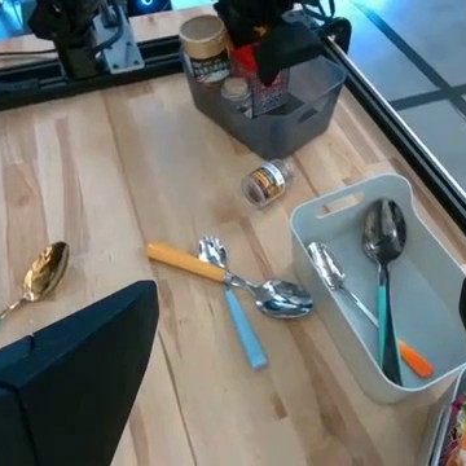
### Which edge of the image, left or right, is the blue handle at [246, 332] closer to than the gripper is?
left

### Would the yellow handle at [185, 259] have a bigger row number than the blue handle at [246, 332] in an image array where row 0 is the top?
no

